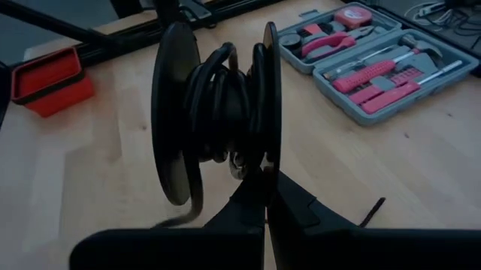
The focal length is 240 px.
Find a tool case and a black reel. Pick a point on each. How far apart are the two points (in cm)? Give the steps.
Tool case: pixel (379, 96), depth ≈ 32.8 cm
Black reel: pixel (216, 115), depth ≈ 10.0 cm
Offset in the image plane ≈ 20.1 cm
Depth offset = 32.8 - 10.0 = 22.8 cm
Total distance = sqrt(offset in the image plane^2 + depth offset^2) = sqrt(20.1^2 + 22.8^2) = 30.4 cm
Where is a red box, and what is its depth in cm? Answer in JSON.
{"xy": [49, 76], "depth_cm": 46.0}
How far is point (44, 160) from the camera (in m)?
0.366
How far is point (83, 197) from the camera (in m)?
0.317
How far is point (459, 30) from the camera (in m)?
1.693
